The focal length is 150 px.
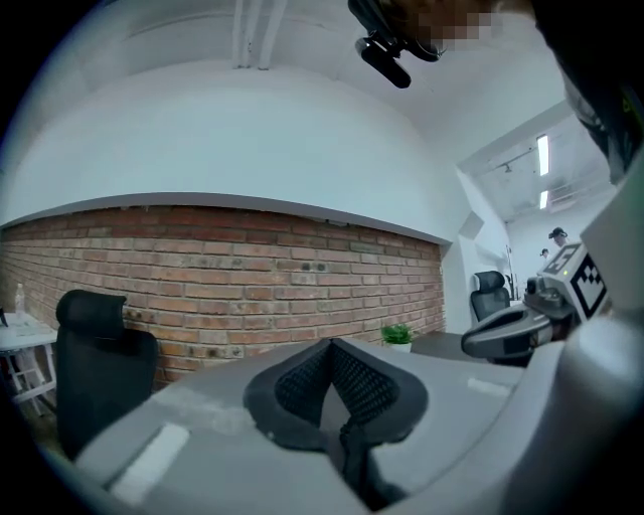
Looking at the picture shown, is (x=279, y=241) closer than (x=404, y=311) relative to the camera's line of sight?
Yes

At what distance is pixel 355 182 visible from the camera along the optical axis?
0.672 m

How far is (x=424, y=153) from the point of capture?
110.0 centimetres

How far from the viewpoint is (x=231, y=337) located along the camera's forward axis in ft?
1.592

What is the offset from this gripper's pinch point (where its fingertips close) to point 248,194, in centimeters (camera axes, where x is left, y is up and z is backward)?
(27.8, 28.5, -36.8)

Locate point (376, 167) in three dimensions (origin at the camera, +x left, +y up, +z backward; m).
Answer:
(-0.295, 0.527, -0.758)

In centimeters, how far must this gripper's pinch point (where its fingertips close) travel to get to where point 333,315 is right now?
57.9

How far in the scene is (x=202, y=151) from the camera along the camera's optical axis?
42.7 cm

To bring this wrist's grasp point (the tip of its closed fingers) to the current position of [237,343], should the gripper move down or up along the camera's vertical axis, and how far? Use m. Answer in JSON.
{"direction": "down", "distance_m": 0.264}

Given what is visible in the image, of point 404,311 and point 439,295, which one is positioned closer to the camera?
point 404,311

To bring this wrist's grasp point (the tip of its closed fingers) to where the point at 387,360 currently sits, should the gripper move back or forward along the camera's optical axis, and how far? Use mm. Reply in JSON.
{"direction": "back", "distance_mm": 37}

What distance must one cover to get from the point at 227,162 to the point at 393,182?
33.28 inches

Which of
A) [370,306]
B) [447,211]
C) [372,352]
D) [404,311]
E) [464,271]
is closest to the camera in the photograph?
[372,352]

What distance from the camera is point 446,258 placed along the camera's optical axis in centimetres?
103.3

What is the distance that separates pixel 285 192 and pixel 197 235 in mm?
394

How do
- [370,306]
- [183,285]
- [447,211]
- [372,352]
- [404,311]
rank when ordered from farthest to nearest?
[447,211] > [404,311] > [370,306] > [183,285] > [372,352]

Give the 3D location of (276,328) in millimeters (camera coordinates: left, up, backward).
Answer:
(191, -270, -556)

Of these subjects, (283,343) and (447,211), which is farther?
(447,211)

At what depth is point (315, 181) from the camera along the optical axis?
0.589 meters

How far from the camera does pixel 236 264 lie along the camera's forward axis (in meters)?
0.548

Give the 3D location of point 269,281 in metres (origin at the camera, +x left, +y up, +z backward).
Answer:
(0.222, -0.084, -0.583)

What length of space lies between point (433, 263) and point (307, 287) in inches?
39.11

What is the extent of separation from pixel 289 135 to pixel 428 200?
0.973 m

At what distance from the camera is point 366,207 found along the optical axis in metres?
0.670

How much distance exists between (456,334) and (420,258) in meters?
0.571

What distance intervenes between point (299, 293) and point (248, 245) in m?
0.287

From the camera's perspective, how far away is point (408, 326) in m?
0.813
